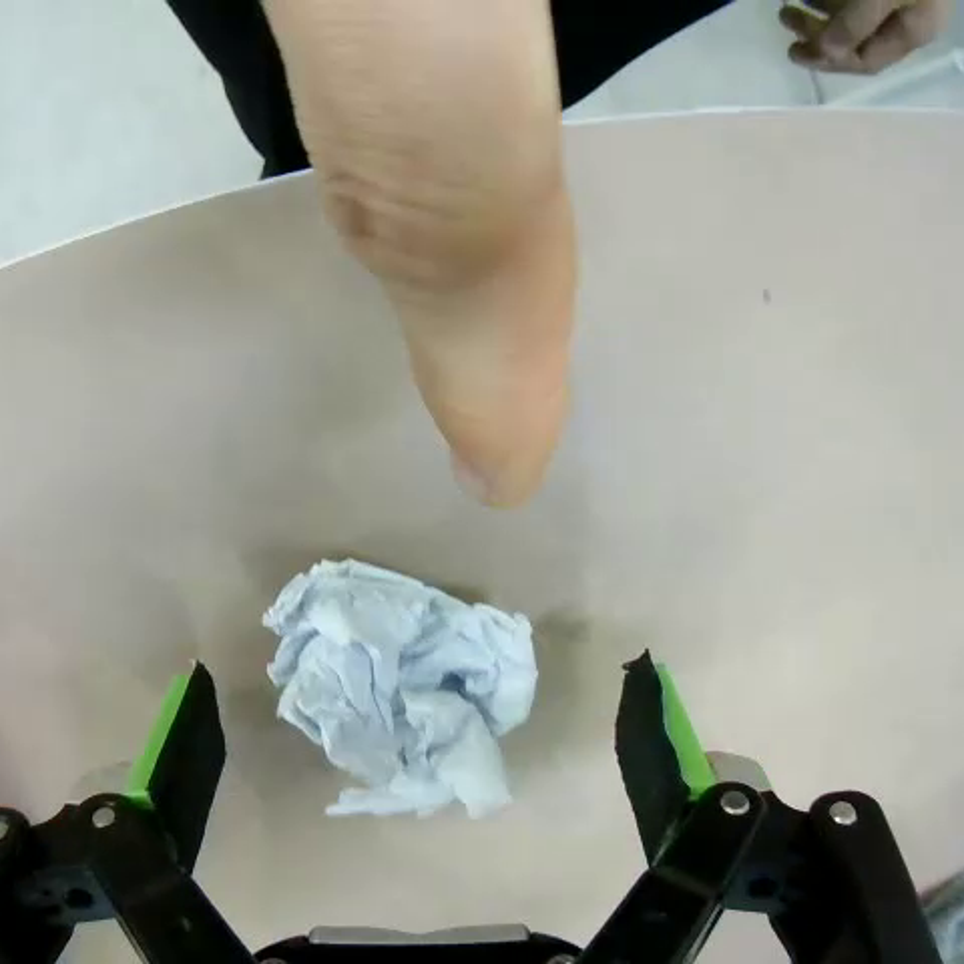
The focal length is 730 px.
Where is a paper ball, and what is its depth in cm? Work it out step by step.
Pixel: (402, 685)
Opposite edges: (276, 686), (537, 686)
Apparent size = 537 - 276 = 261 px
Physical size ~ 5.3 cm
Depth = focal length * physical size / apparent size = 730 * 5.3 / 261 = 14.8 cm
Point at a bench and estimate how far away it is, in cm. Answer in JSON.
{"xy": [792, 402], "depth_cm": 15.7}
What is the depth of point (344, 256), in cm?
14.3
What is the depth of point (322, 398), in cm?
14.7
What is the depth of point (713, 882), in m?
0.076
